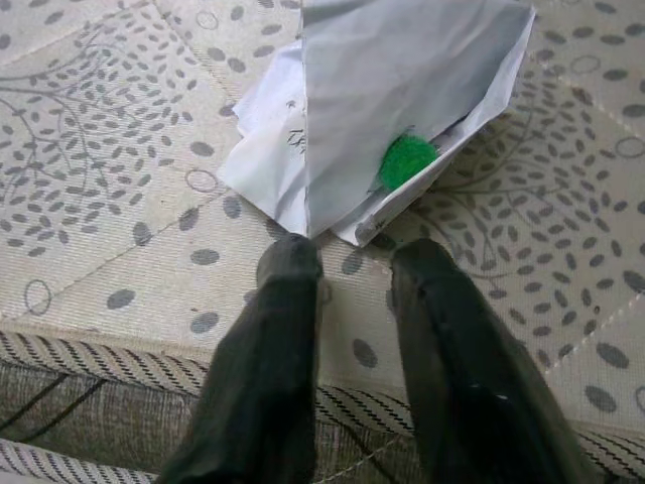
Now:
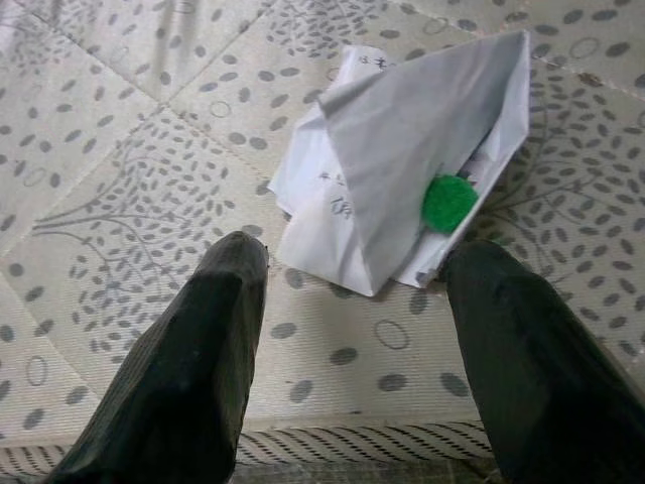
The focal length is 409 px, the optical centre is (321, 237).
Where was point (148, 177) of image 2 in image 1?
[109, 67]
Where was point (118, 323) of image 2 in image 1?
[27, 205]
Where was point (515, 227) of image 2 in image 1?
[470, 214]
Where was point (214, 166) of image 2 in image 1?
[183, 75]
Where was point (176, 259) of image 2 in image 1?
[113, 157]
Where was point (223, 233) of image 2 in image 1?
[171, 143]
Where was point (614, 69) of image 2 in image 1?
[607, 92]
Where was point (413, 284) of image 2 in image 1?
[351, 241]
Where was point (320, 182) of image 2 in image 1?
[285, 109]
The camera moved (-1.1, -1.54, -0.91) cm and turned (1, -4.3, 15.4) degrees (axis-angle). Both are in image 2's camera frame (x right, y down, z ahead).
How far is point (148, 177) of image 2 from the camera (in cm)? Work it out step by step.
In image 1: (109, 67)
Lens distortion: small
Without the rotation = (109, 67) rotated by (-1, 4.3, -15.4) degrees = (113, 137)
Disparity in y = 137 - 177 = -40 px
Pixels from centre = 137 - 237 = -100 px
Depth = (focal length × move down - pixels from centre × move ahead) / disparity = (409 × (-1.54) - (-100) × (-0.91)) / (-40) = (-629.86 - 91) / (-40) = -720.86 / (-40) = 18.0 cm
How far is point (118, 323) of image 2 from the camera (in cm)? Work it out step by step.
In image 1: (27, 205)
Lens distortion: small
Without the rotation = (27, 205) rotated by (-1, 4.3, -15.4) degrees = (74, 285)
Disparity in x = 74 - 118 = -44 px
Pixels from centre = 74 - 321 = -247 px
Depth = (focal length × move right - pixels from centre × move ahead) / disparity = (409 × (-1.1) - (-247) × (-0.91)) / (-44) = (-449.9 - 224.77) / (-44) = -674.67 / (-44) = 15.3 cm
